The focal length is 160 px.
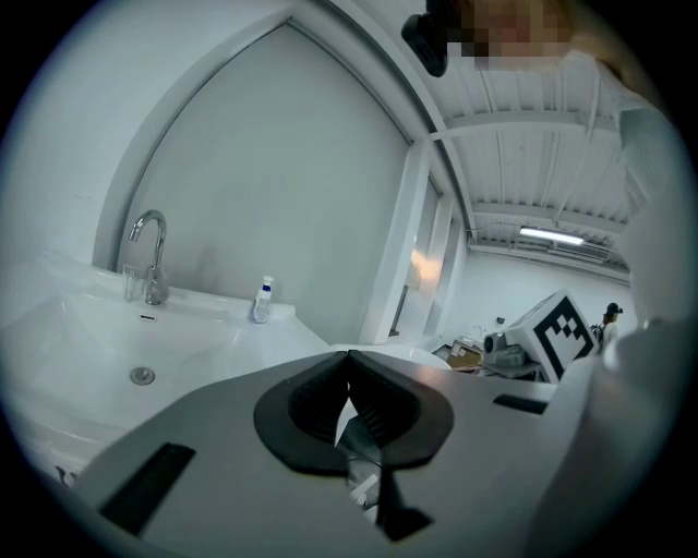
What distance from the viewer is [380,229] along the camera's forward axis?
3.974 feet

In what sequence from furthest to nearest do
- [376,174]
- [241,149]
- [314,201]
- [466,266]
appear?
[466,266], [376,174], [314,201], [241,149]

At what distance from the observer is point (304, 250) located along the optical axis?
32.56 inches

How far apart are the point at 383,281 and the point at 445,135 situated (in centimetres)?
154.8

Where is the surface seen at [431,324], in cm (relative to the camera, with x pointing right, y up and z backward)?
(135.2, -76.3, -238.1)

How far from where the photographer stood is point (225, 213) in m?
0.545

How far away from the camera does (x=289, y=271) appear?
0.793 metres

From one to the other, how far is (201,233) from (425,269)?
2.090 m

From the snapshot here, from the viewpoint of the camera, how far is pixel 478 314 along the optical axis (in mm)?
2774

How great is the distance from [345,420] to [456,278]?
3087 millimetres

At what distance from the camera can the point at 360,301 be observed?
3.969ft

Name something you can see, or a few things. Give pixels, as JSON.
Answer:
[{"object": "basin", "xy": [76, 339]}]

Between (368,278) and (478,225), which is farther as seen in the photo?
(478,225)

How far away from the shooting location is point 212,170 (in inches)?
18.33

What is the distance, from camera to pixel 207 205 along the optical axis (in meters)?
0.492

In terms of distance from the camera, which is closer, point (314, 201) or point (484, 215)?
point (314, 201)

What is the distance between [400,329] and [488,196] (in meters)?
2.397

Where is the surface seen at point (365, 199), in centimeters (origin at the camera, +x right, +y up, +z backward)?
(13.5, 52.0, -105.3)
